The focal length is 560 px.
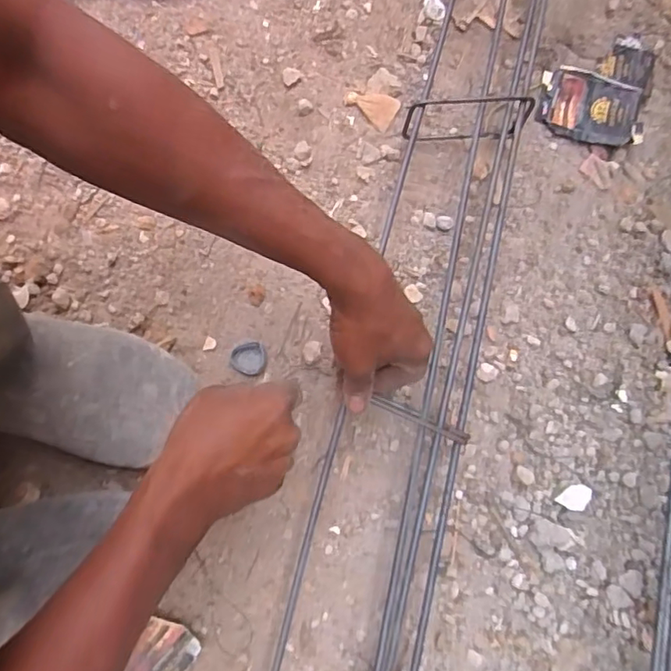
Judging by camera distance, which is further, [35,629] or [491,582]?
[491,582]

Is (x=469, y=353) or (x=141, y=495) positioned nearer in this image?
(x=141, y=495)

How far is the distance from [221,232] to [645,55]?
0.531 metres

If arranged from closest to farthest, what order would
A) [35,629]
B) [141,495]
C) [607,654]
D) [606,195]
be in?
[35,629]
[141,495]
[607,654]
[606,195]

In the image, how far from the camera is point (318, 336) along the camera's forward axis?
21.53 inches

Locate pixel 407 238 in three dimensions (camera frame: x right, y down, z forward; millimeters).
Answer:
(74, -101, 577)

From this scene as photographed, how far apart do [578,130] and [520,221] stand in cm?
11.8

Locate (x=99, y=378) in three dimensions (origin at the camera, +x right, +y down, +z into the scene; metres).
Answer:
(-0.206, 0.037, 0.474)

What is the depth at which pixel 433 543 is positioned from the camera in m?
0.523

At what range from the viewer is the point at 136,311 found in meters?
0.532

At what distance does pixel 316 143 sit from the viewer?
1.924 feet

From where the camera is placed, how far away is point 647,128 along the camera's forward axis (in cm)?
60.9

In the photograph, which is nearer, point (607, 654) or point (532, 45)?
point (607, 654)

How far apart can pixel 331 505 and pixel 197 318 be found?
0.712 feet

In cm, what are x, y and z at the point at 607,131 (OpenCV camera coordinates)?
(28.2, -21.4, 59.2)

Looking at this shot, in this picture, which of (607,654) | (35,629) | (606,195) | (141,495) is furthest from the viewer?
(606,195)

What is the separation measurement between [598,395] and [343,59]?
0.435 m

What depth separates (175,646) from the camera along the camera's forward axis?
0.479m

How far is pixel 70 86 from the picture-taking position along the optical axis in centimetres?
26.6

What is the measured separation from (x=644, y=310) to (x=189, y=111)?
47.9 cm

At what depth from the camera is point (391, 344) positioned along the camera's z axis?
409 mm

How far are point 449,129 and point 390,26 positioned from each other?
13.7 cm

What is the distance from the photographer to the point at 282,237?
34.7cm
